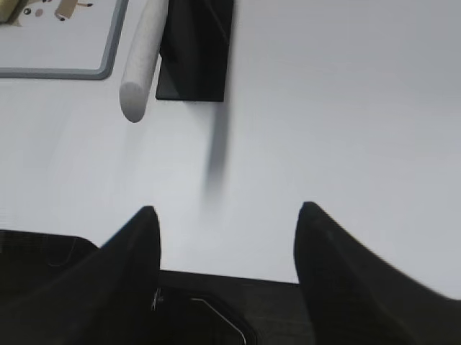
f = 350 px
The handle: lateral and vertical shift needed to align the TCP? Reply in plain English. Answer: 2.3 inches to the left and 1.1 inches up to line up with the handle.
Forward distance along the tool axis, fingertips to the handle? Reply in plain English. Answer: The handle: 6.0 inches.
